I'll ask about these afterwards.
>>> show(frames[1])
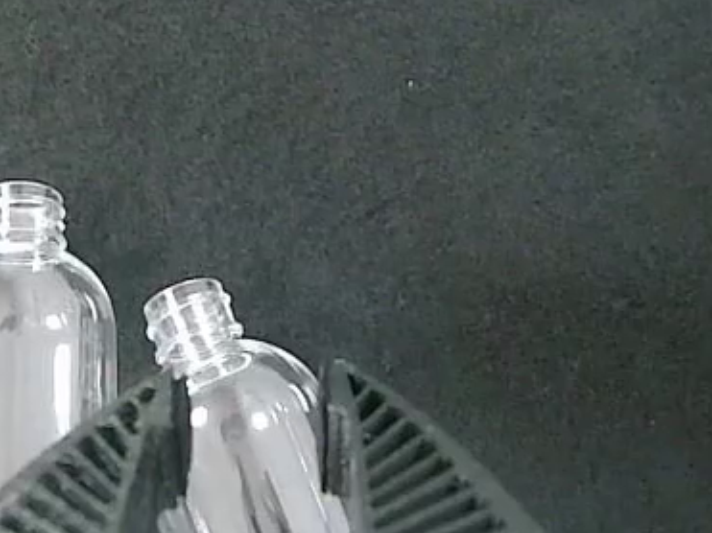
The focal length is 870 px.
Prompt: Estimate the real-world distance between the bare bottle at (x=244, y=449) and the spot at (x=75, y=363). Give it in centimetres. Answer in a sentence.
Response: The actual distance between the bare bottle at (x=244, y=449) and the spot at (x=75, y=363) is close to 3.8 cm.

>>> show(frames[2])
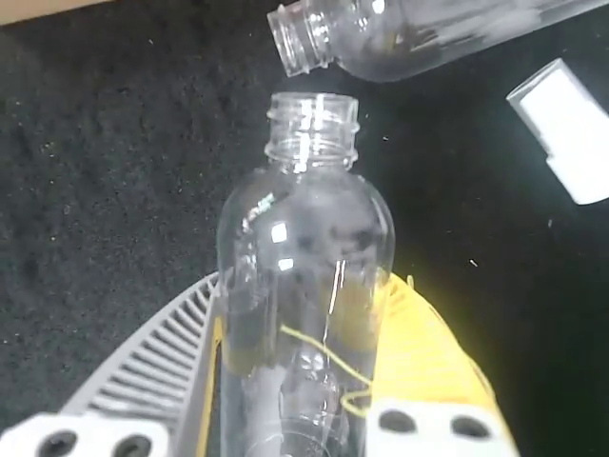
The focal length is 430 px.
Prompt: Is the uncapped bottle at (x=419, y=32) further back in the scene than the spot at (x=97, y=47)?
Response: no

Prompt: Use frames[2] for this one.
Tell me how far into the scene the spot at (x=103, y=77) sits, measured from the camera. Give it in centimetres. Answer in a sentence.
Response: The range from the camera to the spot at (x=103, y=77) is 15.9 cm.

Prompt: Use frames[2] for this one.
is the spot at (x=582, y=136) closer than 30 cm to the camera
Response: yes

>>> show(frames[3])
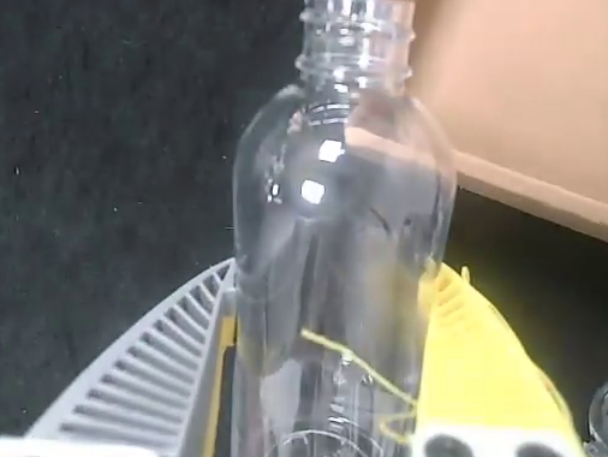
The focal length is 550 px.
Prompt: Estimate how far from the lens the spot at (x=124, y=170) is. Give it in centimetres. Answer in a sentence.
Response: The estimated depth of the spot at (x=124, y=170) from the camera is 23.7 cm.

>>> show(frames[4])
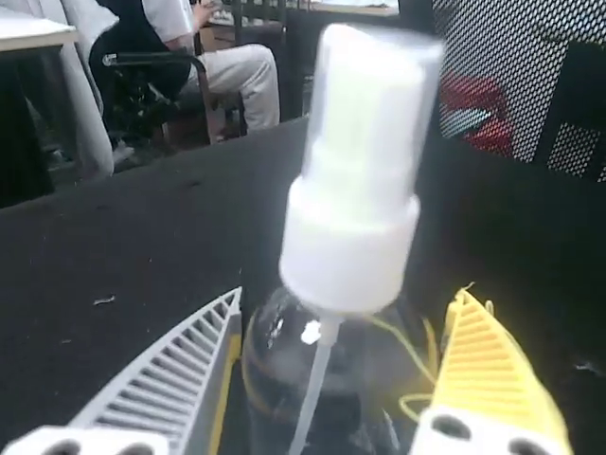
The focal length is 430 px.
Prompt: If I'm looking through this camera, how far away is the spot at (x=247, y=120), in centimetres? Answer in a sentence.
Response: Along the camera's viewing axis, the spot at (x=247, y=120) is 137.5 cm out.

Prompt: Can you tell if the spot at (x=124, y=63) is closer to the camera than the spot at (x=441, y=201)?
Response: no

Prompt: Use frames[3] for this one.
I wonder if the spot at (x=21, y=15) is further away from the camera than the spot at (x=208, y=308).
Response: yes

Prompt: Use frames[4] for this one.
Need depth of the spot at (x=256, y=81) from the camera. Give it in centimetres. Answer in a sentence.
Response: From the lens, the spot at (x=256, y=81) is about 130.4 cm away.

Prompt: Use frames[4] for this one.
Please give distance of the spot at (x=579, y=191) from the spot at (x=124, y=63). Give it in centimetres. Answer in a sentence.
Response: From the spot at (x=579, y=191) to the spot at (x=124, y=63) it is 105.3 cm.

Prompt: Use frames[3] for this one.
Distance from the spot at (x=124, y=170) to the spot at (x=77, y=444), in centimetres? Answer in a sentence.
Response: The distance from the spot at (x=77, y=444) to the spot at (x=124, y=170) is 17.6 cm.

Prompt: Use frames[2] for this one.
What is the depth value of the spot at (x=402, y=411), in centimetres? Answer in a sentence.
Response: Relative to the camera, the spot at (x=402, y=411) sits at a depth of 7.7 cm.

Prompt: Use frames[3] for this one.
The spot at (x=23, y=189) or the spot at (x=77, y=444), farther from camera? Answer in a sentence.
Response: Depth comparison of the spot at (x=23, y=189) and the spot at (x=77, y=444): the farther is the spot at (x=23, y=189).

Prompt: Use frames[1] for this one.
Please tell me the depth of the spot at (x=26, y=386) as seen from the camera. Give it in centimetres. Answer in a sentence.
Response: The camera is separated from the spot at (x=26, y=386) by 16.3 cm.

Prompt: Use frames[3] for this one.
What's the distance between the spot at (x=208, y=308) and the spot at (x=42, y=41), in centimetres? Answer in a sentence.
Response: The estimated distance from the spot at (x=42, y=41) to the spot at (x=208, y=308) is 18.9 cm.

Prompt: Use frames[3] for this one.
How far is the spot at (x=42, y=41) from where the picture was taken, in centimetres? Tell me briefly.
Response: The spot at (x=42, y=41) sits 24.0 cm from the camera.

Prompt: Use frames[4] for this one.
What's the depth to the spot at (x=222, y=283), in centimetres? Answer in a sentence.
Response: The distance from the camera to the spot at (x=222, y=283) is 25.0 cm.

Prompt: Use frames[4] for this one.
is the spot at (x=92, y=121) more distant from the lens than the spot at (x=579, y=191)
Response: yes

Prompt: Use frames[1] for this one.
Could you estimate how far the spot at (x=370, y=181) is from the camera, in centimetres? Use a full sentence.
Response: The camera's distance to the spot at (x=370, y=181) comes out to 20.9 cm.

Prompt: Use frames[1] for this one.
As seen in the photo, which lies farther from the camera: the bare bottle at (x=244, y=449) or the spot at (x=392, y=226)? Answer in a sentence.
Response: Between the spot at (x=392, y=226) and the bare bottle at (x=244, y=449), the one that lies farther from the camera is the spot at (x=392, y=226).

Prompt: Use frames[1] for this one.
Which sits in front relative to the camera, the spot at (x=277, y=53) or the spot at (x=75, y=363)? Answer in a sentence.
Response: Of the two, the spot at (x=277, y=53) and the spot at (x=75, y=363), the one nearest the camera is the spot at (x=75, y=363).

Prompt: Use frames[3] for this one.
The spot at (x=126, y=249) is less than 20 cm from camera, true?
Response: no

